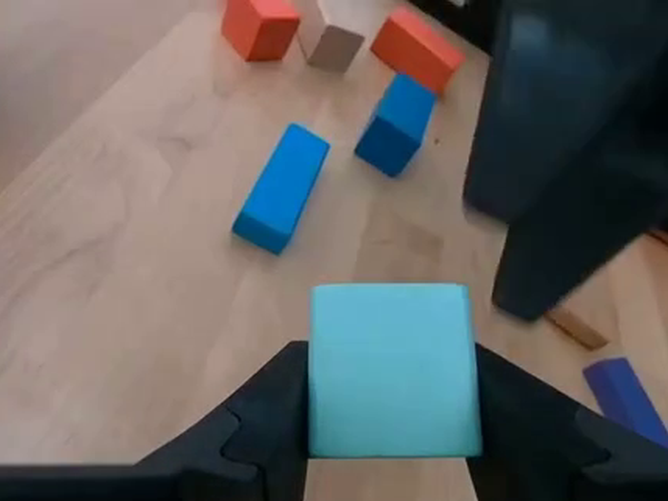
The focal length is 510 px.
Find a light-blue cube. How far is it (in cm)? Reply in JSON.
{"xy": [391, 360], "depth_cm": 8.5}
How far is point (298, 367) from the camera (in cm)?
9.1
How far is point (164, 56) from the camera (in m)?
0.27
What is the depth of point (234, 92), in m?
0.28
